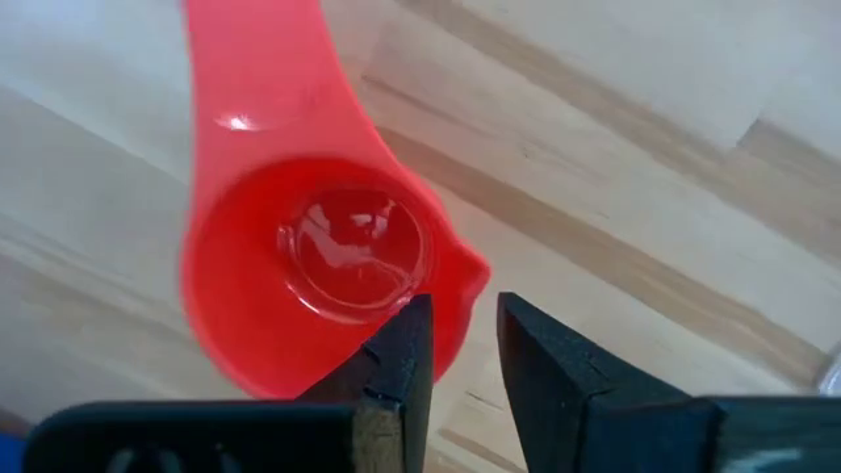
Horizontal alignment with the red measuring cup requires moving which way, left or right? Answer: Left, I think.
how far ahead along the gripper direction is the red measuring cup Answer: Close to 1.6 inches.
